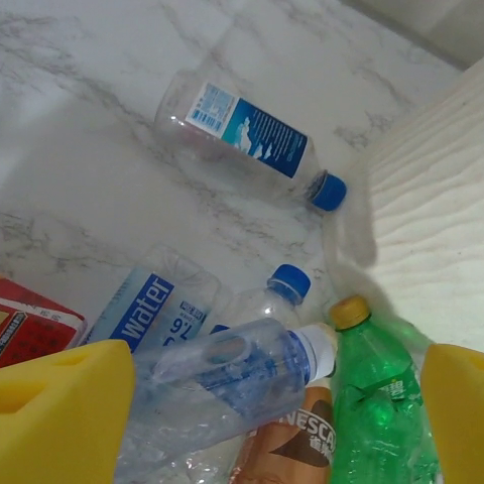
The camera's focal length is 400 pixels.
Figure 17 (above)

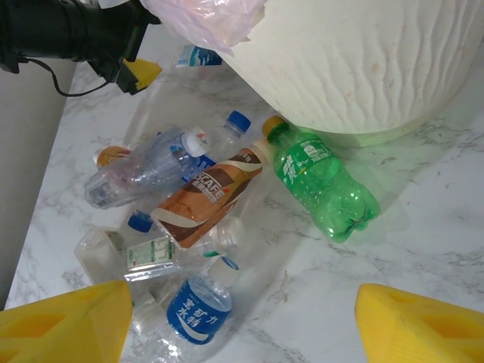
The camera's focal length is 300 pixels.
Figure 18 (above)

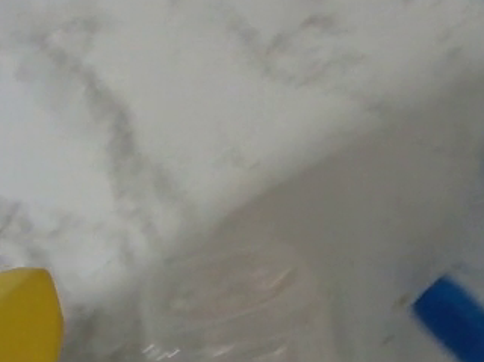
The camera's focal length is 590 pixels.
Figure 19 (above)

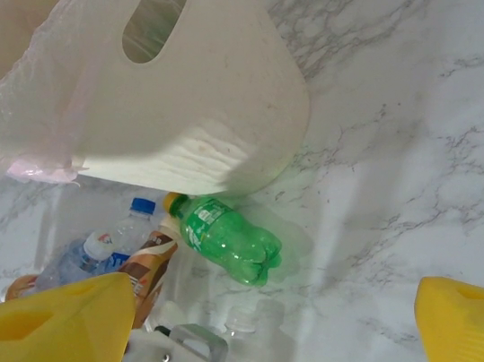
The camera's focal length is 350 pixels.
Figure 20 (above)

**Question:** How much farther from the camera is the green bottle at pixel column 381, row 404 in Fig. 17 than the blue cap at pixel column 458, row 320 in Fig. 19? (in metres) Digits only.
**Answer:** 0.049

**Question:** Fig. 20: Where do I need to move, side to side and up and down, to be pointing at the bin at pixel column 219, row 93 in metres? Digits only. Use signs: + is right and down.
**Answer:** -0.042, -0.006

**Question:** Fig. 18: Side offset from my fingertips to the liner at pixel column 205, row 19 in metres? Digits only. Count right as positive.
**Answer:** -0.020

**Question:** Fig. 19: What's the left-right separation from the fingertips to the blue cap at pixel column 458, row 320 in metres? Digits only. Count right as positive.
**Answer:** +0.055

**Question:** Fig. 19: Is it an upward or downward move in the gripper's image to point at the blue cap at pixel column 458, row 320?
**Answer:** down

